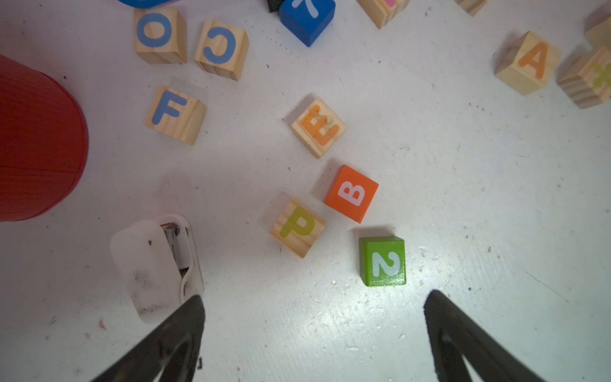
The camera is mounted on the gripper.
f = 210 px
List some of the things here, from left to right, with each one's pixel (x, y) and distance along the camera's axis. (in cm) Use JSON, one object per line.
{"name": "wooden letter block", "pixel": [160, 34], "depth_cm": 15.0}
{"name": "wooden letter block", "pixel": [174, 113], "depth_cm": 14.9}
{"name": "wooden letter block", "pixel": [222, 51], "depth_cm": 15.2}
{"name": "wooden letter block", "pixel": [298, 228], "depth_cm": 15.0}
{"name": "wooden letter block", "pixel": [319, 127], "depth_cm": 15.3}
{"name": "wooden letter block", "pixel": [351, 194], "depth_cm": 15.3}
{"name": "wooden letter block", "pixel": [382, 259], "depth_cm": 15.1}
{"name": "wooden letter block", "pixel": [528, 64], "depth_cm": 16.1}

